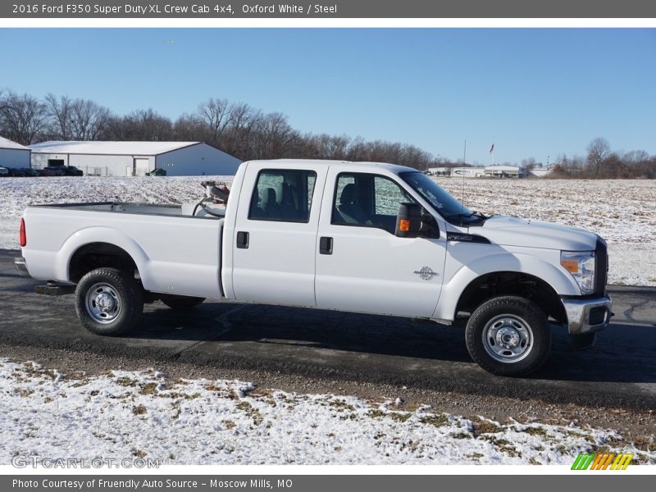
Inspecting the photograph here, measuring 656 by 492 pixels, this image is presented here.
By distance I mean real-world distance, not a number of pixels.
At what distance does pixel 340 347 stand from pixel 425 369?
1.12 meters

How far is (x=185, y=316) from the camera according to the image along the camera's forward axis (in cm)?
831

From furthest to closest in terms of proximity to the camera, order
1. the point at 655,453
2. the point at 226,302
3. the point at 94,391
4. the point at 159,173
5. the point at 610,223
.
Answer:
the point at 159,173, the point at 610,223, the point at 226,302, the point at 94,391, the point at 655,453

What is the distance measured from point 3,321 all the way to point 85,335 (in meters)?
1.38

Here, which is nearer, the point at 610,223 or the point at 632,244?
the point at 632,244

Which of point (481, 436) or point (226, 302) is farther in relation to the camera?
point (226, 302)

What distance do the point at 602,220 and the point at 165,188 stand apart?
26457mm

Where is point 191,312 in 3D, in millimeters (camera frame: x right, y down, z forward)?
(-1854, 897, 8578)

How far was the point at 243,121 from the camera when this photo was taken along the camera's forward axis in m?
74.0

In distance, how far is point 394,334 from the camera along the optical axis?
24.9 ft

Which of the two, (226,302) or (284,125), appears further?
(284,125)

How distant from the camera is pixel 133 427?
15.5 feet

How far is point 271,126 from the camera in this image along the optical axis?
95.7 feet

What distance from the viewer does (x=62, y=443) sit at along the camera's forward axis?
14.6 ft

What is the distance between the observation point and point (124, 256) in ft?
24.2

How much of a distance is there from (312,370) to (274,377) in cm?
40

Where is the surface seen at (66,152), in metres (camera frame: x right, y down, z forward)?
(-32.95, -11.71, 79.44)

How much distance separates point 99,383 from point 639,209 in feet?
90.3

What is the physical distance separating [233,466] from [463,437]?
5.64ft

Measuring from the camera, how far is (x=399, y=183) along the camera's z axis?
6398 millimetres

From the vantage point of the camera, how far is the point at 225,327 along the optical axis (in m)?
7.77

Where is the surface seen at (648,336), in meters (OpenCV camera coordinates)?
(3.88, 1.10, 7.66)

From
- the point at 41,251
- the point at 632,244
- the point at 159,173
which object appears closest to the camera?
the point at 41,251
